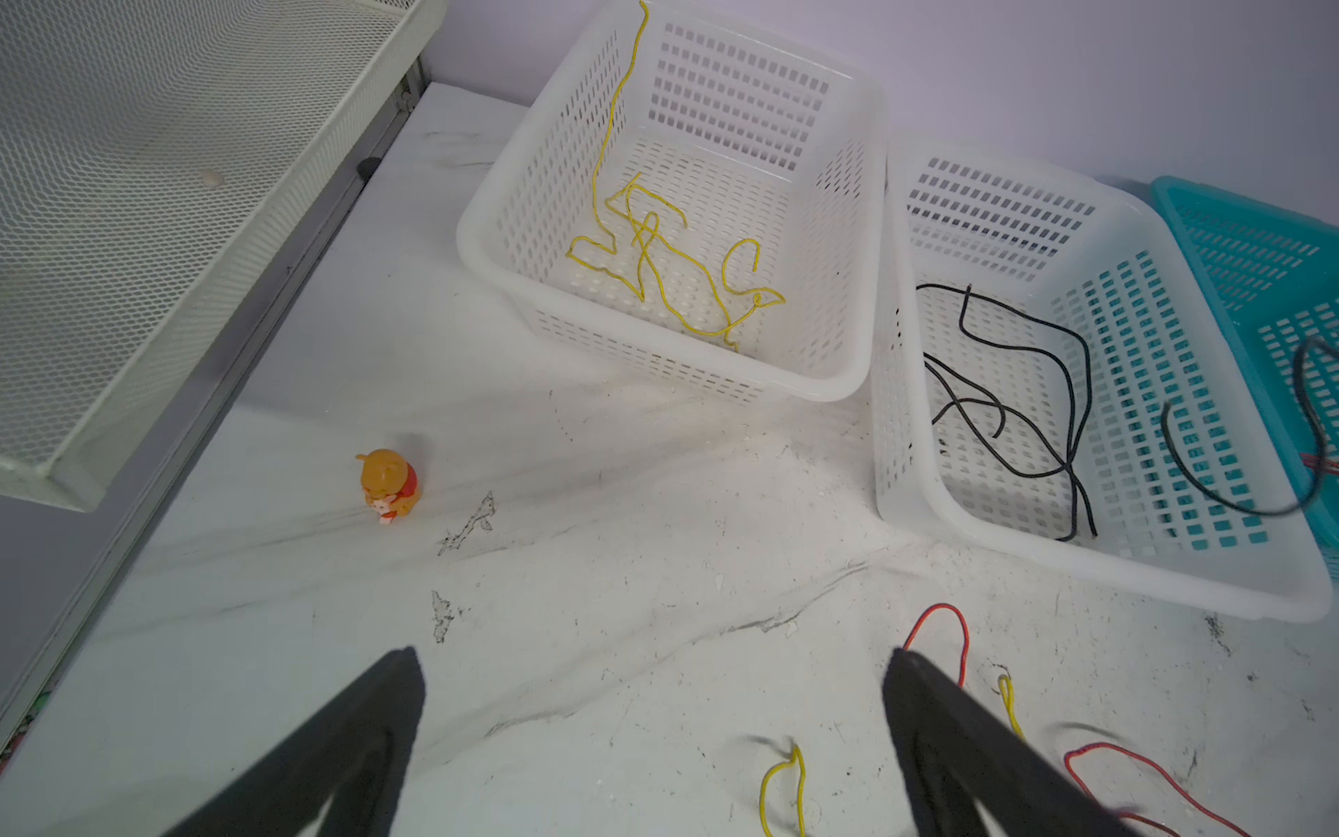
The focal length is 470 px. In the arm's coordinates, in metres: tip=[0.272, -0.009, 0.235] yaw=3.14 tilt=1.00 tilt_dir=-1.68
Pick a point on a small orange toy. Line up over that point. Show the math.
Small orange toy: at (392, 489)
Spot straight below the gripper: (594, 698)
Error right in the picture ~ -0.127 m
Error up in the picture ~ 0.103 m
Picture right, in the arm's axes = (cos(yaw), sin(yaw)) = (cos(3.14), sin(3.14)) = (-1.000, 0.002)
Picture up, in the arm's axes = (-sin(yaw), cos(yaw)) = (-0.002, -1.000)
Move = error right * picture right + error up * picture up = -0.127 * (-1.000, 0.002) + 0.103 * (-0.002, -1.000) = (0.127, -0.103) m
Target = tip + move = (0.272, -0.009) + (0.127, -0.103) = (0.399, -0.112) m
Length of the move = sqrt(0.127**2 + (-0.103)**2) = 0.164 m
Lined up already (within 0.02 m)? 0.164 >= 0.02, so no
